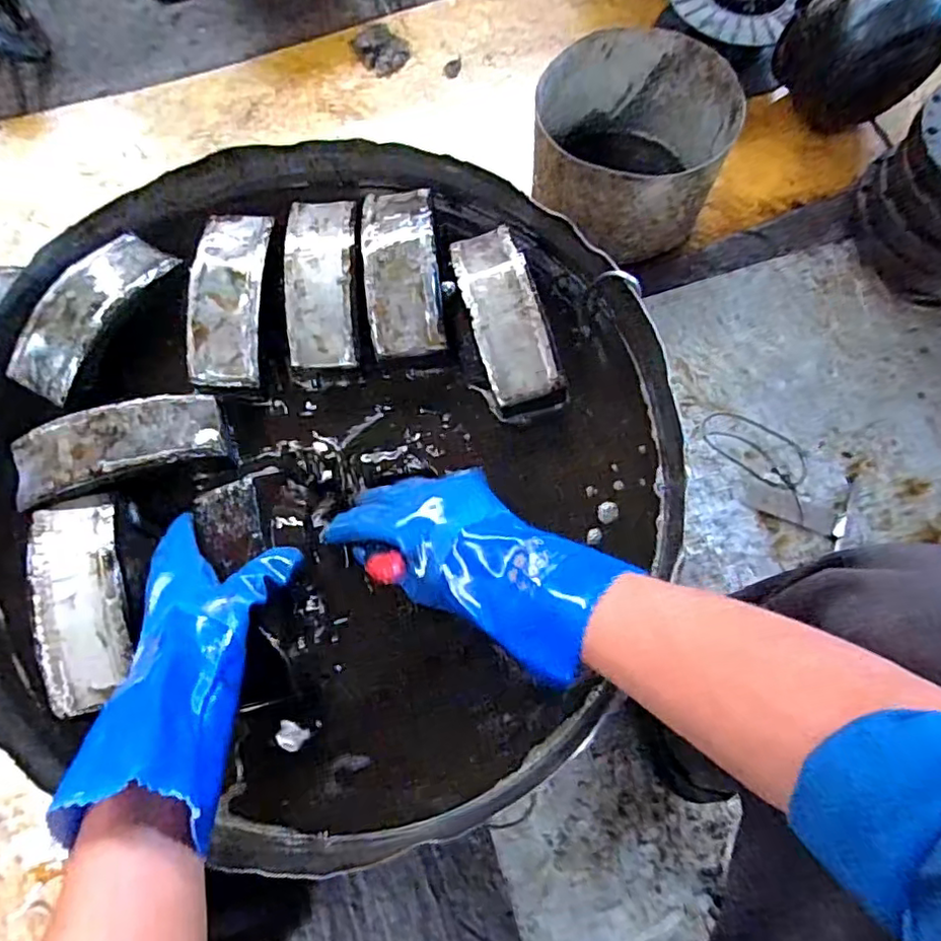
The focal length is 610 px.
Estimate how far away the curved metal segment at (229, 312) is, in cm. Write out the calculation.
Edges: (233, 215), (218, 388)
Real span ≈ 14.9 cm
Span in the image = √((233 − 218)² + (388 − 215)²) = 174 px
Distance = focal length × real span / span in the image = 610 × 14.9 / 174 = 52.2 cm
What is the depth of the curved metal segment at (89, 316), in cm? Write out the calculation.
Edges: (143, 240), (23, 387)
Real span ≈ 15.9 cm
Span in the image = √((143 − 23)² + (387 − 240)²) = 190 px
Distance = focal length × real span / span in the image = 610 × 15.9 / 190 = 51.0 cm
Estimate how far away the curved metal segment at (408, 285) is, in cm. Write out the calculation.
Edges: (392, 193), (410, 357)
Real span ≈ 14.1 cm
Span in the image = √((410 − 392)² + (357 − 193)²) = 165 px
Distance = focal length × real span / span in the image = 610 × 14.1 / 165 = 52.1 cm
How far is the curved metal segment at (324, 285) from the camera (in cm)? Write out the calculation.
Edges: (318, 203), (321, 369)
Real span ≈ 14.4 cm
Span in the image = √((321 − 318)² + (369 − 203)²) = 166 px
Distance = focal length × real span / span in the image = 610 × 14.4 / 166 = 52.9 cm
